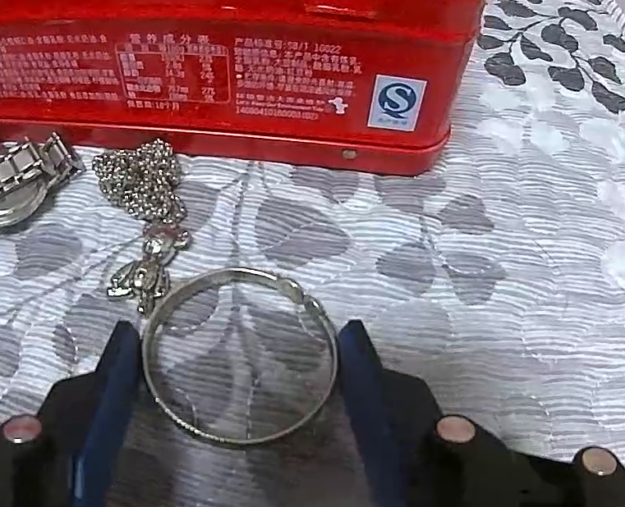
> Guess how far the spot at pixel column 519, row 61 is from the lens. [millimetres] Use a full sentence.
The camera is separated from the spot at pixel column 519, row 61 by 214 millimetres.
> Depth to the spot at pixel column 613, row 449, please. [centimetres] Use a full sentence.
The spot at pixel column 613, row 449 lies at roughly 12 centimetres from the camera.
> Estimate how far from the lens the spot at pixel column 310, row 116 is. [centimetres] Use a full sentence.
The z-distance from the camera to the spot at pixel column 310, row 116 is 15 centimetres.
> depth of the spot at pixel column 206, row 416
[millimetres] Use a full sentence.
In this image, the depth of the spot at pixel column 206, row 416 is roughly 117 millimetres.
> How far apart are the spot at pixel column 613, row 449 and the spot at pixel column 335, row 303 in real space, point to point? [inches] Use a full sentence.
The distance of the spot at pixel column 613, row 449 from the spot at pixel column 335, row 303 is about 4 inches.
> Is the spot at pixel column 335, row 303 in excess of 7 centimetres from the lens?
Yes.
